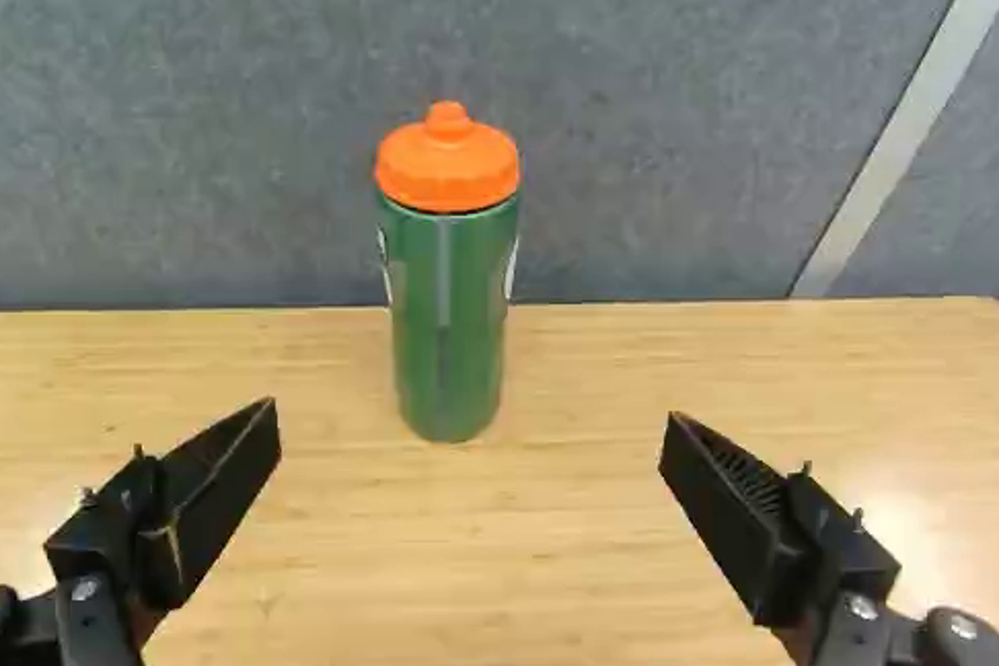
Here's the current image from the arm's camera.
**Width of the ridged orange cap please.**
Roughly 6.4 cm

